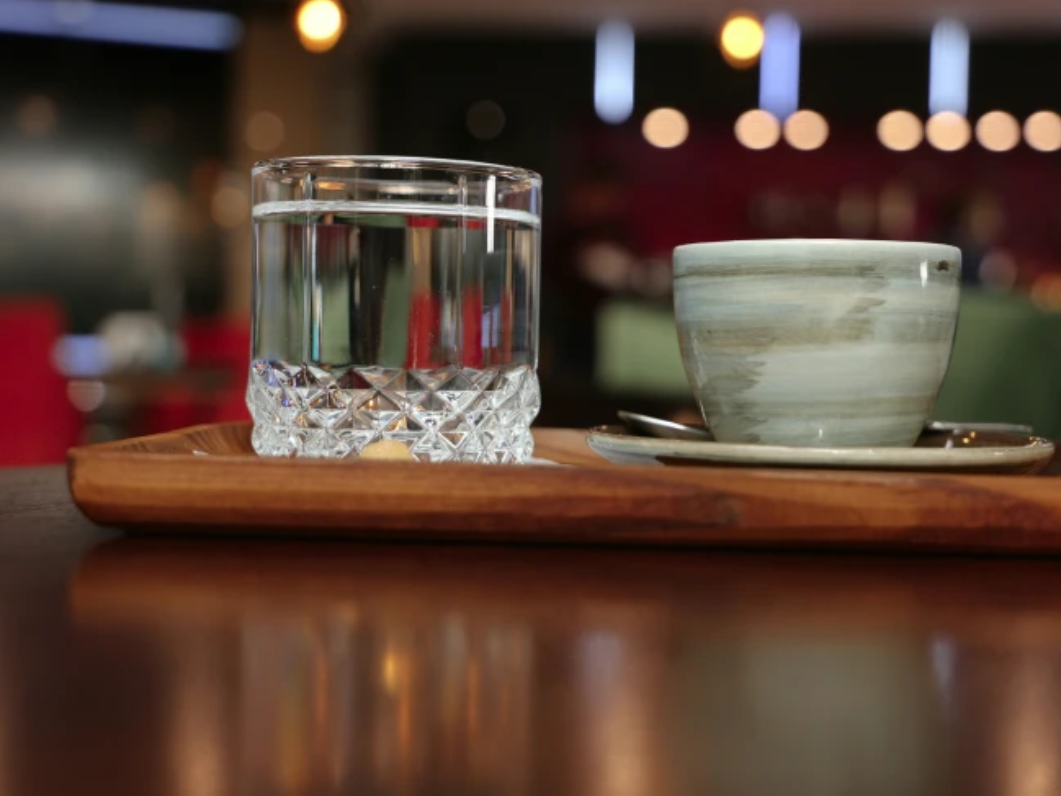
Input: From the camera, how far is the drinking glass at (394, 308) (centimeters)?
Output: around 63.4 cm
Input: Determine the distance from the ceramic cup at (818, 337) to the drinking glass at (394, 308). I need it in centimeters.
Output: around 12.9 cm
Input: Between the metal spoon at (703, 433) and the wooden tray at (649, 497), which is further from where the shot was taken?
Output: the metal spoon
